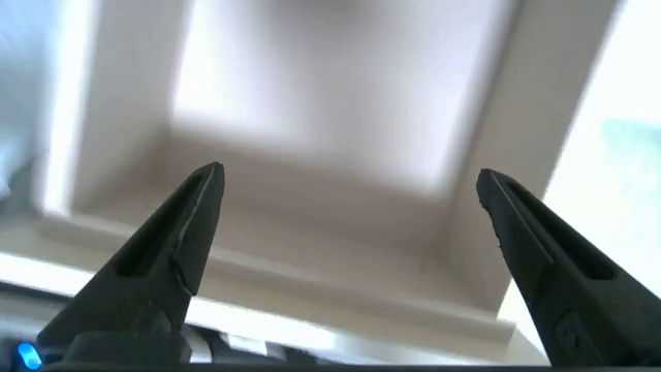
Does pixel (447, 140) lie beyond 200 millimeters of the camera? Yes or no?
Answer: yes
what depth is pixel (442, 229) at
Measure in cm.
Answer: roughly 36 centimeters
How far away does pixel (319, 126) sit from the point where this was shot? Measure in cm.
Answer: roughly 33 centimeters
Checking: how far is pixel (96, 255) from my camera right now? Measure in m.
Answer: roughly 0.21 meters
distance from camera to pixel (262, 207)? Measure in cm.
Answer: roughly 35 centimeters
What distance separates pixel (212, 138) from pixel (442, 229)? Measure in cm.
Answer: roughly 25 centimeters
